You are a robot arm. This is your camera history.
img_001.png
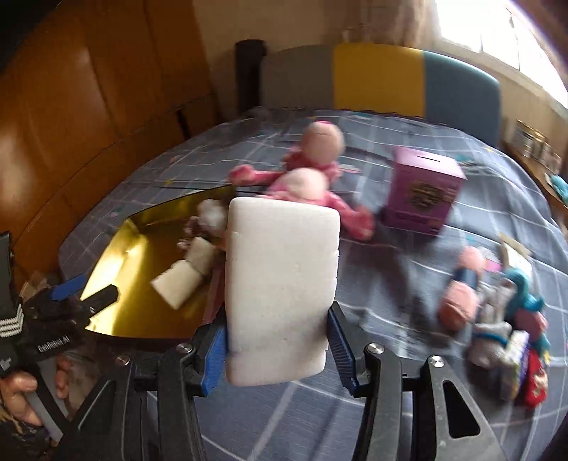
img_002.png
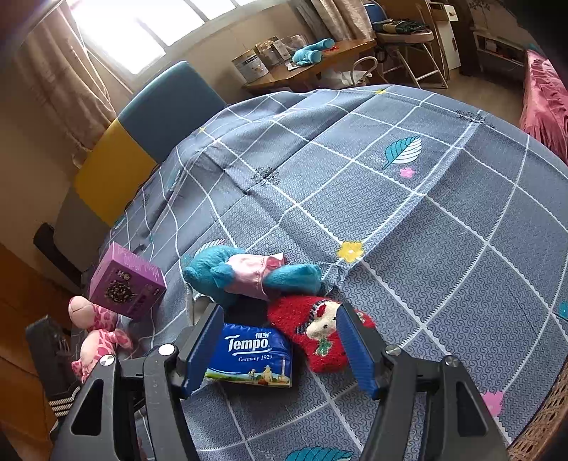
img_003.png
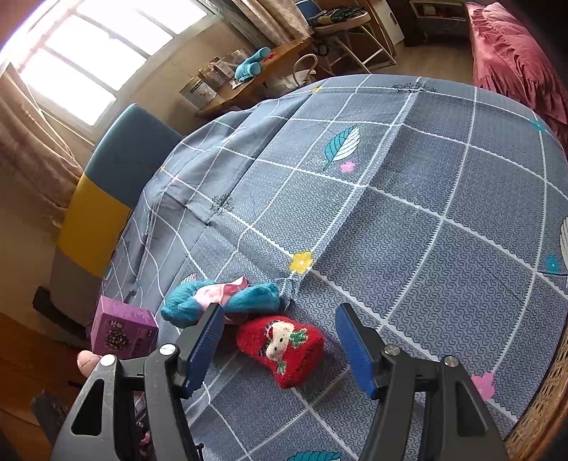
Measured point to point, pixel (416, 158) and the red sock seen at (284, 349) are 23 cm apart.
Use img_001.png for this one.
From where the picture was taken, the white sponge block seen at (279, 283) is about 10 cm away.
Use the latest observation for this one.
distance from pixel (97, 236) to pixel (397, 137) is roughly 106 cm
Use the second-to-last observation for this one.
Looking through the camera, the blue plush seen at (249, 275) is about 20 cm away.
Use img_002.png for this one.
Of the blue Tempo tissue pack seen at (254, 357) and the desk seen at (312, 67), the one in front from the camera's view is the blue Tempo tissue pack.
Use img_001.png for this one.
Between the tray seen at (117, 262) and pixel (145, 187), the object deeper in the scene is pixel (145, 187).
